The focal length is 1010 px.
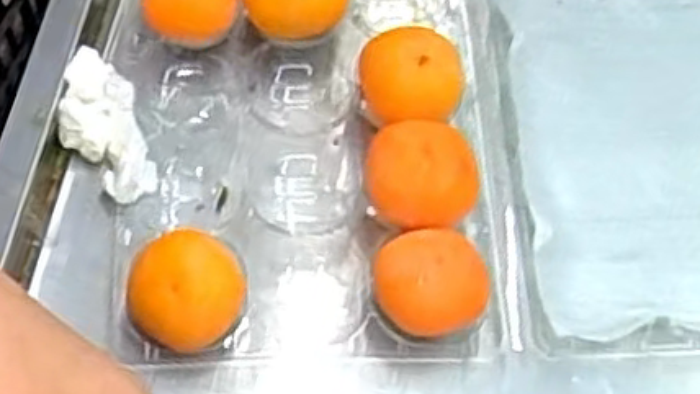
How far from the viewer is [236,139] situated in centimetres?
48.2

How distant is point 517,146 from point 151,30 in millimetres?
190

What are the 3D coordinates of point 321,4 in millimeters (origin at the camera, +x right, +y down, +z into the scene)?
(-14, -95, 495)

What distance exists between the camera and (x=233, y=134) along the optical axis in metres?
0.481

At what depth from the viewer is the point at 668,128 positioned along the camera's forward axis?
520mm

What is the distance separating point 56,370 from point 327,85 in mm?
264

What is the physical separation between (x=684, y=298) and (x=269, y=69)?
23.0 centimetres

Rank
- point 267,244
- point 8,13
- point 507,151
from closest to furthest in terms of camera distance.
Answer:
point 267,244 → point 507,151 → point 8,13

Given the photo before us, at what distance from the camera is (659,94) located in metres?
0.528

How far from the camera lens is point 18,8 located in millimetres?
687

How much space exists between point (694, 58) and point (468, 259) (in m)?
0.189

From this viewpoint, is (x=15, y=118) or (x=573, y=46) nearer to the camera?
(x=15, y=118)

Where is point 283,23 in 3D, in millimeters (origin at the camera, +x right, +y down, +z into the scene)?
(-33, -86, 498)

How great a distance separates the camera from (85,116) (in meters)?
0.477

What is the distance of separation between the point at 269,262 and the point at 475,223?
0.318ft

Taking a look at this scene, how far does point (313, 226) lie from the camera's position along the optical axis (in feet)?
1.574

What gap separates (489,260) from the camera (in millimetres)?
461

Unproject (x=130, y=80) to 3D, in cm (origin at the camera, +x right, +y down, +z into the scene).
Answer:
(-10.9, -5.8, 49.6)

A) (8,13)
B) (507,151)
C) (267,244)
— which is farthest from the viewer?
(8,13)

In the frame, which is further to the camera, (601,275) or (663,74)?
(663,74)

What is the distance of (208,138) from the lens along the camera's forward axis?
1.581 ft

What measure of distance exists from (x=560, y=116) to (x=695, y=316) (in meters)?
0.117

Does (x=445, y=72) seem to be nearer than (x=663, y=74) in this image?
Yes
